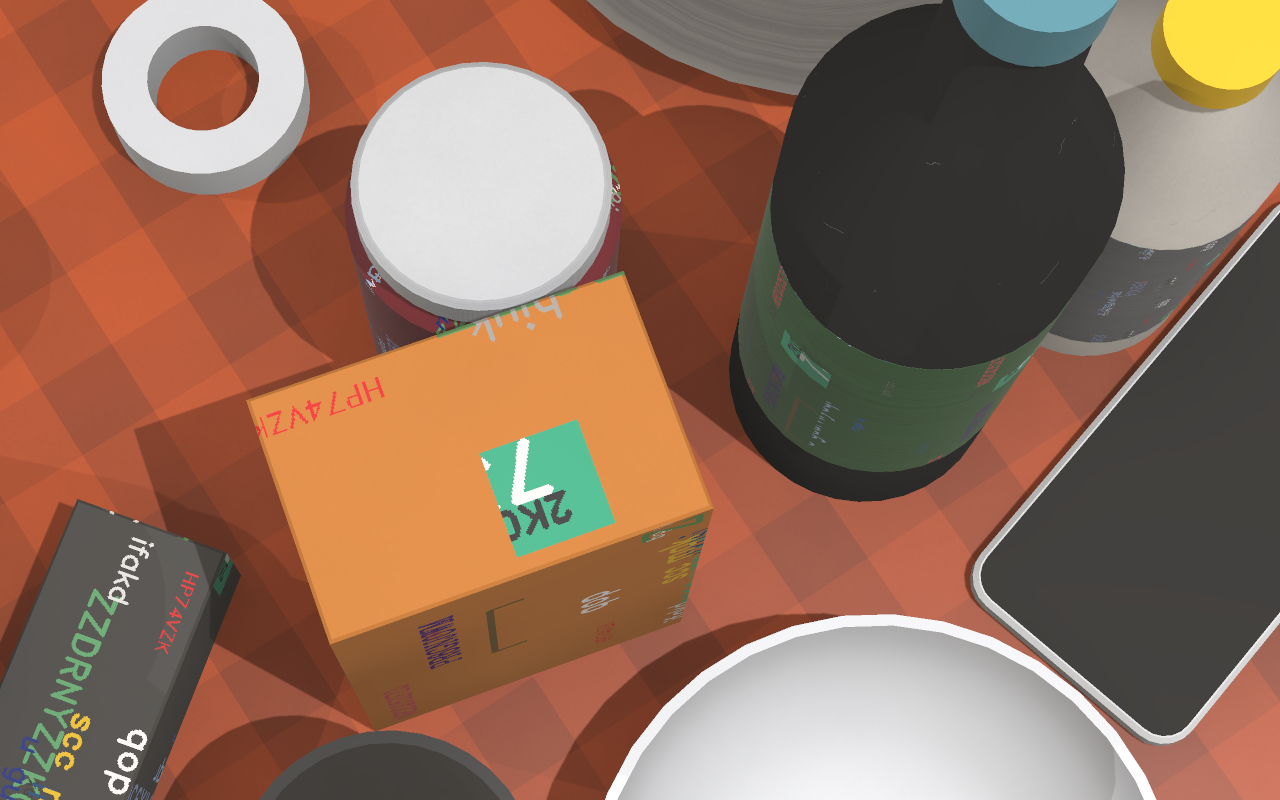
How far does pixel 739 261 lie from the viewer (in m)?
0.780

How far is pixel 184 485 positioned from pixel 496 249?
16.2 centimetres

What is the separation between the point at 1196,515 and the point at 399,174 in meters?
0.258

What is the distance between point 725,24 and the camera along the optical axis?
2.561 feet

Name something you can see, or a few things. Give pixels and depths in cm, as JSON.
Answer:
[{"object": "jar", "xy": [477, 201], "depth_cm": 64.4}]

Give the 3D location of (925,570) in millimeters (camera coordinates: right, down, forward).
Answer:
(81, 48, 760)

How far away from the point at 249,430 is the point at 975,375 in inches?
9.17

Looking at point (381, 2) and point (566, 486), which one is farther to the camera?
point (381, 2)

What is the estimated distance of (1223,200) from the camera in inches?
25.71

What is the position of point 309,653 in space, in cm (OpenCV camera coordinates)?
(-9.2, 7.1, 74.8)

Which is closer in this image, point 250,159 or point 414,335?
point 414,335

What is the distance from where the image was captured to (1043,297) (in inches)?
22.92

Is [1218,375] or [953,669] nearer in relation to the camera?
[953,669]

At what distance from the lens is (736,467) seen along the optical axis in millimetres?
765

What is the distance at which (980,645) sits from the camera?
70.1 cm

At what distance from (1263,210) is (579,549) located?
29.1 centimetres

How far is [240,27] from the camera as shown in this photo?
77.2 centimetres

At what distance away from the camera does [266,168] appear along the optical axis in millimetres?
775
